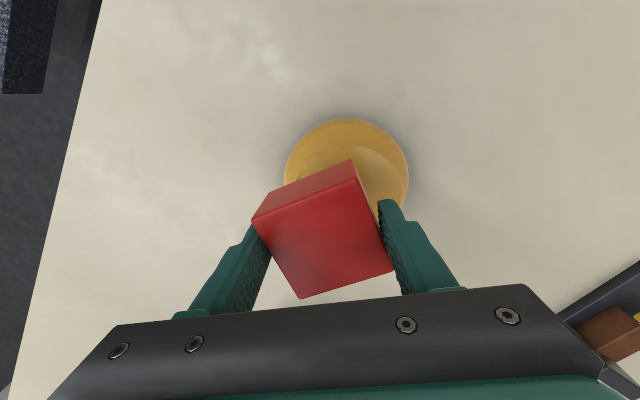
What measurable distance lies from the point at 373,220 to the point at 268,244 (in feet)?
0.188

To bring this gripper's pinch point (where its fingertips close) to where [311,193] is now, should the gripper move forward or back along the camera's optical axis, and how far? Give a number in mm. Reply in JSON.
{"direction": "back", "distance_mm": 31}

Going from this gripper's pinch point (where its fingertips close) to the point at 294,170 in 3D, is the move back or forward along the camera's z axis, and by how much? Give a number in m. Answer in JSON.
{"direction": "forward", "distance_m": 0.059}

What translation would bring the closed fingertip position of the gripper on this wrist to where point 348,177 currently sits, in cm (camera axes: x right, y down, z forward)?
(1.1, -2.5, -3.3)

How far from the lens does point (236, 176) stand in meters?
0.261

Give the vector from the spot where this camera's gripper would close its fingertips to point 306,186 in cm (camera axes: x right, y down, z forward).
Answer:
(-1.0, -2.2, -1.6)

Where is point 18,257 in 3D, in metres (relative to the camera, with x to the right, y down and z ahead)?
(-1.605, 0.306, 1.301)

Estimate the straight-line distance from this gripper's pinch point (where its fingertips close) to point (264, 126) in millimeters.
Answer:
135

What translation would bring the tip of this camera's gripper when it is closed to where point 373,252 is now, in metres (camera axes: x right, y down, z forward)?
(0.026, 0.014, -0.021)

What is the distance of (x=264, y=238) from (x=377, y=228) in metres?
0.060

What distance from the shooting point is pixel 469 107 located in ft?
0.730

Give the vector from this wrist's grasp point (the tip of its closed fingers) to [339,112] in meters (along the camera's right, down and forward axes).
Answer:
(0.016, -0.097, 0.078)

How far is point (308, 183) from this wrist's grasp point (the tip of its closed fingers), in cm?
2.8

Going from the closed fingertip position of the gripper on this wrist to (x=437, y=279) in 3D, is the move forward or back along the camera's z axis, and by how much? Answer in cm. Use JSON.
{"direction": "back", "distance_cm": 7.2}

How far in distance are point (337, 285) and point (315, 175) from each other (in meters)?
0.066

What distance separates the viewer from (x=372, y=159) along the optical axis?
0.625 feet

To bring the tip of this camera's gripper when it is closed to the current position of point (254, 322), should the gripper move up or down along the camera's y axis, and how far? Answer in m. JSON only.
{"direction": "down", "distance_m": 0.017}

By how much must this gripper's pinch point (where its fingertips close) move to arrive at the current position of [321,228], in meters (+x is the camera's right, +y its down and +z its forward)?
(-0.002, 0.001, -0.026)

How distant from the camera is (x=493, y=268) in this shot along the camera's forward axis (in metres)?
0.289

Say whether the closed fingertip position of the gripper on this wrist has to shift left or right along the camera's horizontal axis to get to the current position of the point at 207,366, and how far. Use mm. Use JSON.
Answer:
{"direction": "left", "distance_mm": 27}
